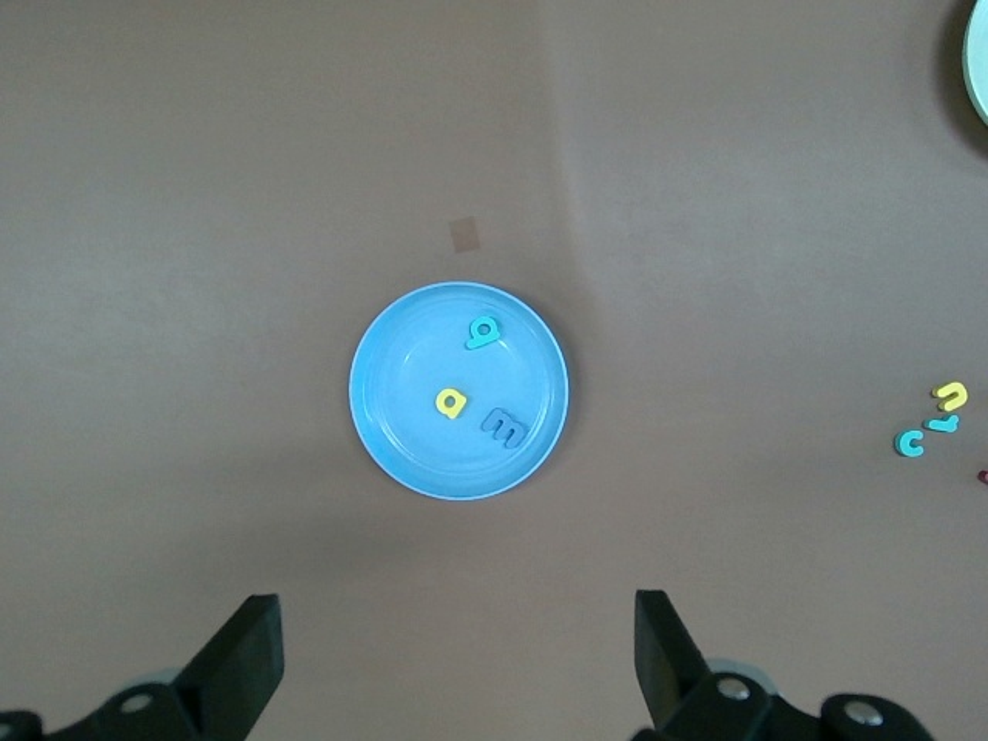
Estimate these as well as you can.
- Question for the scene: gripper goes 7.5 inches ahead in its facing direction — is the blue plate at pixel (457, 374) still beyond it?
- yes
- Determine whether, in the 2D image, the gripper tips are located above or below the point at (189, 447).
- below
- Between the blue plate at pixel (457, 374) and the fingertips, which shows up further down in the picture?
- the fingertips
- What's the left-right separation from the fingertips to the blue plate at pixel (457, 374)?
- left by 1.1 inches
